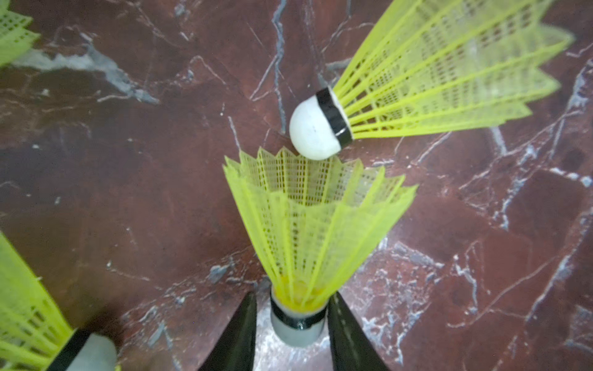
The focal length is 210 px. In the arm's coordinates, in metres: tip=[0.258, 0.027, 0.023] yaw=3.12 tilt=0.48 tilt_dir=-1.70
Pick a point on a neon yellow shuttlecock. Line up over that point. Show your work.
Neon yellow shuttlecock: pixel (441, 71)
Where the gripper would land: (292, 301)
Offset right in the picture ≈ 0.045 m
Offset up in the picture ≈ 0.083 m
Picture right, in the arm's axes = (cos(yaw), sin(yaw)) = (cos(3.12), sin(3.12)) = (-1.000, 0.022)
Picture up, in the arm's axes = (-sin(yaw), cos(yaw)) = (-0.022, -1.000)
Move = offset right × picture right + offset up × picture up = 0.045 × (-1.000, 0.022) + 0.083 × (-0.022, -1.000) = (-0.047, -0.082) m
New position = tip + move = (0.258, 0.027) + (-0.047, -0.082) = (0.211, -0.055) m
Distance to move = √((-0.047)² + (-0.082)²) = 0.095 m
Lined up already (within 0.02 m)? 0.095 ≥ 0.02, so no
